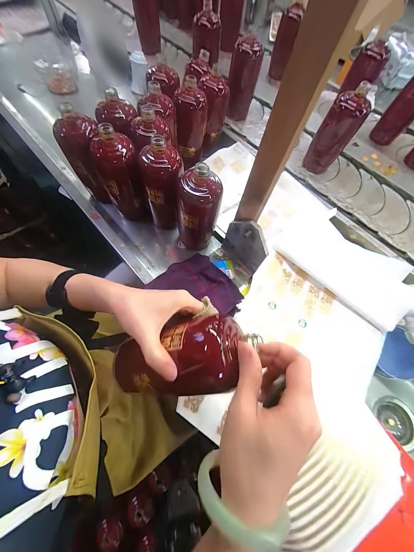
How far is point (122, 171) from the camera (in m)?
0.379
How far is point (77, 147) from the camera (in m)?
0.391
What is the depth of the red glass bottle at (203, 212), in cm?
39.5
